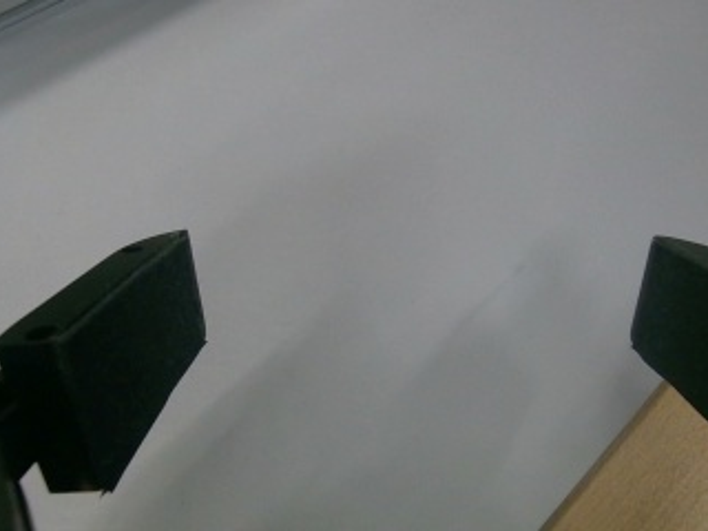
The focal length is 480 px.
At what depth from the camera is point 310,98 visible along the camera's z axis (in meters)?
0.169

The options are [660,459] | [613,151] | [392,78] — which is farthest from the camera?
[392,78]

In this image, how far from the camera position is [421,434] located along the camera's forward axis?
115 millimetres

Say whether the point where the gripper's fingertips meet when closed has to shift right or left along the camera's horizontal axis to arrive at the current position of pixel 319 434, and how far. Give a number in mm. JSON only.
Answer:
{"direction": "left", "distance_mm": 25}

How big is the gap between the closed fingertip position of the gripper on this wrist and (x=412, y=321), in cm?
2.2

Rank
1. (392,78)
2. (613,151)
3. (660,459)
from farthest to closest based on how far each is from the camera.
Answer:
(392,78)
(613,151)
(660,459)

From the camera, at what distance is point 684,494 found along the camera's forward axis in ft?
0.356

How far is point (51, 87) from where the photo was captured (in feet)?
0.592

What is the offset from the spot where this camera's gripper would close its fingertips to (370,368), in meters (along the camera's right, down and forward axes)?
(-0.013, 0.024, 0.013)

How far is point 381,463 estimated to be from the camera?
11.3 centimetres

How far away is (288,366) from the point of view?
126 millimetres

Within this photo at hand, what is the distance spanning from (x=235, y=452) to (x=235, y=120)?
4.23 inches

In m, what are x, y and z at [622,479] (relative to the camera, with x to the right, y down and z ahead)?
(0.065, 0.051, 0.111)

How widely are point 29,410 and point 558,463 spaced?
0.344 feet

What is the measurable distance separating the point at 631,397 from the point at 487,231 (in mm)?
58

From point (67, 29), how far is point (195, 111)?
0.240ft

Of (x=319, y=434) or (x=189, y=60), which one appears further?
(x=189, y=60)

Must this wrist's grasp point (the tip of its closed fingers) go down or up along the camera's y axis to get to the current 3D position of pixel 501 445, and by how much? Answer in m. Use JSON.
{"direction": "down", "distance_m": 0.041}

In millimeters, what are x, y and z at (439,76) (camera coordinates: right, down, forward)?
(31, -68, 170)

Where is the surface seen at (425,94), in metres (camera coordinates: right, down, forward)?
(0.025, -0.060, 0.167)

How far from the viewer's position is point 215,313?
13.4 cm

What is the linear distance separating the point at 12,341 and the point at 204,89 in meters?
0.133

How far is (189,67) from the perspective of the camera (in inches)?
7.10

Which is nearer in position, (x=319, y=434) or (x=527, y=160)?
(x=319, y=434)

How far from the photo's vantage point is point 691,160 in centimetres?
14.7
